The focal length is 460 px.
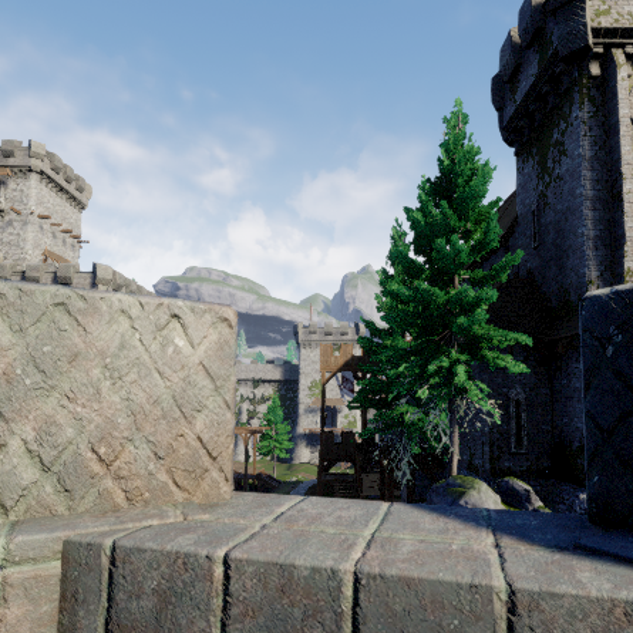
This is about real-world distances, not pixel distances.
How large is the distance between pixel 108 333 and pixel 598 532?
2237 millimetres

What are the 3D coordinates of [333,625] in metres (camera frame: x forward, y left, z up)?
(1.34, -0.05, -0.96)

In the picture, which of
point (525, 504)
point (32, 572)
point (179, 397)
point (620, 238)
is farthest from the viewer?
point (620, 238)

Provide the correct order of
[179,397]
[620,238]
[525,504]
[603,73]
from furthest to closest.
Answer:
[603,73]
[620,238]
[525,504]
[179,397]

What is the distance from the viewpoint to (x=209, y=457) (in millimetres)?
2227

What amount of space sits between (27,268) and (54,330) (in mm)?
49732

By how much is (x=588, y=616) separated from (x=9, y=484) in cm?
211

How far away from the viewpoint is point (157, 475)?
2100 millimetres

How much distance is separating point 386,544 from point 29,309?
1.74 metres

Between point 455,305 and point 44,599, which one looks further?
point 455,305

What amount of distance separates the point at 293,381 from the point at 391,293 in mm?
62679

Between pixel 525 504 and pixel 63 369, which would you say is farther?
pixel 525 504

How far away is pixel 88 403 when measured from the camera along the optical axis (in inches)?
79.6

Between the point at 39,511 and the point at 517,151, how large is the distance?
25.5 metres

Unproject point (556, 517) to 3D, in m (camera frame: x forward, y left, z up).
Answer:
(1.93, -1.08, -0.90)

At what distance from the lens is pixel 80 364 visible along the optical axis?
6.67 feet

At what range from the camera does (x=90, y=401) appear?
2026mm

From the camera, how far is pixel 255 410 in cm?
7636

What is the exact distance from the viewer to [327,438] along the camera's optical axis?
1561 inches

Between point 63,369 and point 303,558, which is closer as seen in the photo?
point 303,558

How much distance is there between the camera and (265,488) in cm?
5103

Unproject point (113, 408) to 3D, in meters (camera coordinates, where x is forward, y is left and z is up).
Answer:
(2.06, 0.92, -0.43)

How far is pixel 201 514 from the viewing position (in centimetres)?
192
